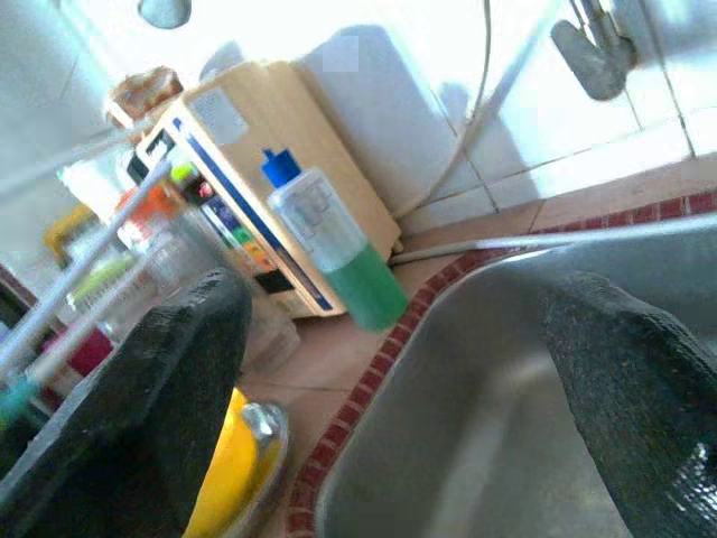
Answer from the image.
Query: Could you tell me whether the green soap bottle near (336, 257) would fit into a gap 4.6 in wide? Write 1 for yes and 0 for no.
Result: 1
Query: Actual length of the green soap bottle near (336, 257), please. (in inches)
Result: 8.0 in
